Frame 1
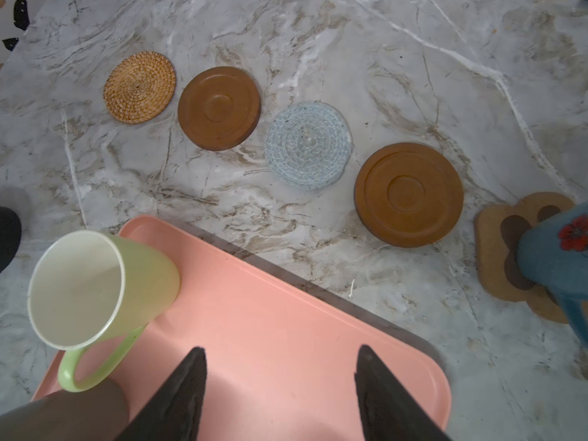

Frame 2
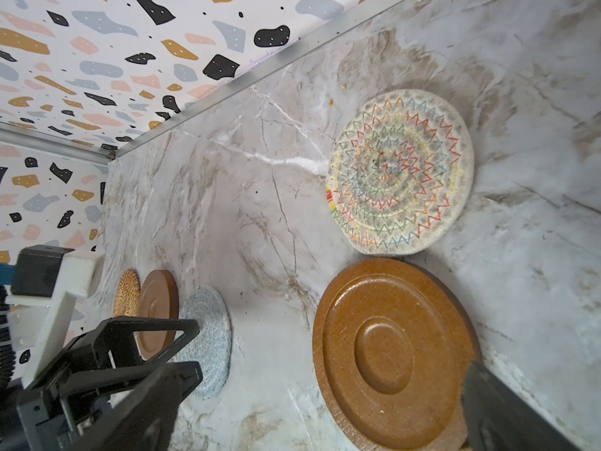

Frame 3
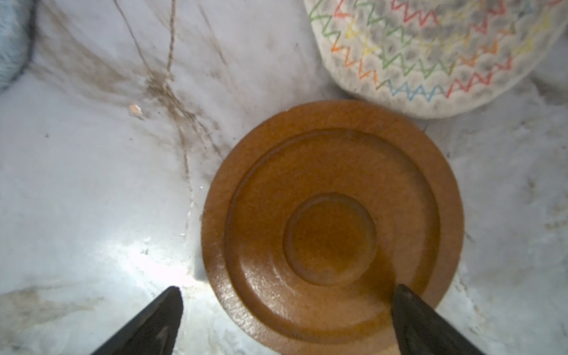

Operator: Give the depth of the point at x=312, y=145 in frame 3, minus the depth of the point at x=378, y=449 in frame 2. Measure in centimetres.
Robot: -8.8 centimetres
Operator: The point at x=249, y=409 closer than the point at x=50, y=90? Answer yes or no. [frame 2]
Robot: Yes
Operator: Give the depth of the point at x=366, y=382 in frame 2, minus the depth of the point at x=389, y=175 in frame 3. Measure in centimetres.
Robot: 9.9 centimetres
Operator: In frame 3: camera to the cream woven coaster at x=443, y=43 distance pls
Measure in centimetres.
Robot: About 8.1 centimetres
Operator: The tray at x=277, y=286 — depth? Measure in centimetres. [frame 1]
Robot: About 27.0 centimetres
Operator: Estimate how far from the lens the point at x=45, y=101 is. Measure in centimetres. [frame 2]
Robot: About 52.4 centimetres
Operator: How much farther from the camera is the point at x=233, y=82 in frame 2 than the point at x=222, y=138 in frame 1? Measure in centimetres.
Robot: 8.5 centimetres
